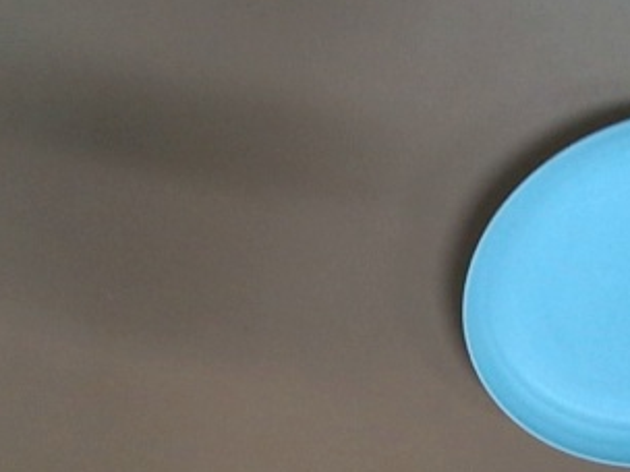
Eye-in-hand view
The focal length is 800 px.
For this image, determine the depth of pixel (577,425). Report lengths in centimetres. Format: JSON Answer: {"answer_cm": 44}
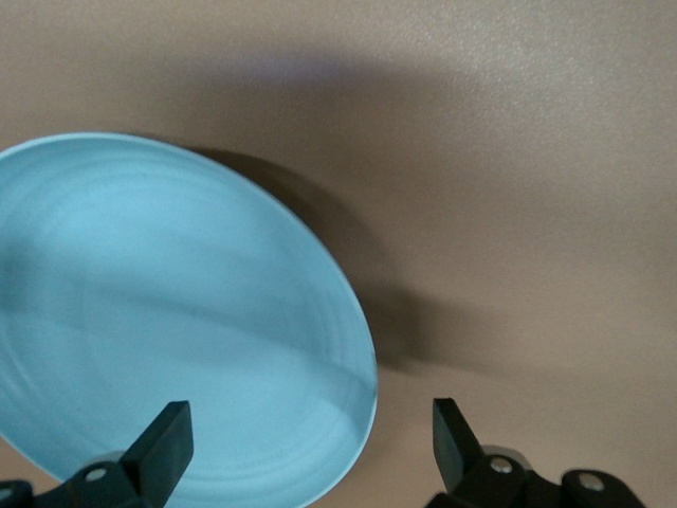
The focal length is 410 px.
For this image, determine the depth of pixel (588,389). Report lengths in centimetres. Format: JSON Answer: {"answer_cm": 18}
